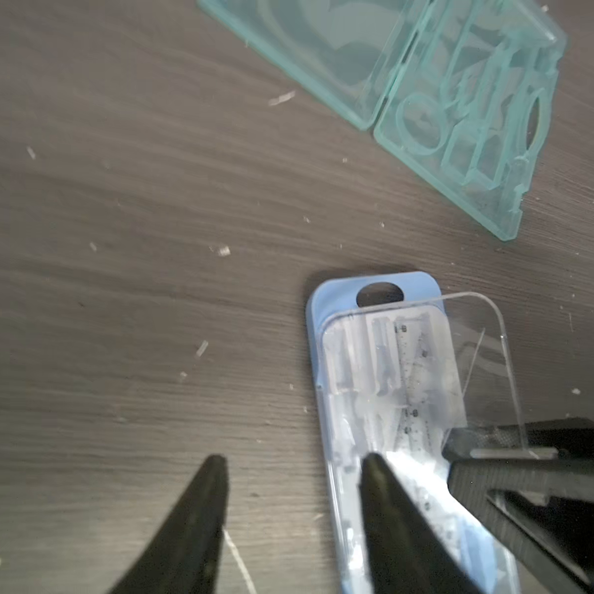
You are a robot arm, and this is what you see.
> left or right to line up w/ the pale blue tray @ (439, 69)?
Right
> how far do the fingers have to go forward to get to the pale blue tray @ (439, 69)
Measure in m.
~0.279 m
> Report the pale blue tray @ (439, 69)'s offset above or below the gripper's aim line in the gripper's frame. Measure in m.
Up by 0.117 m
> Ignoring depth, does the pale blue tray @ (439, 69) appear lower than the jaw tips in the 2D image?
No
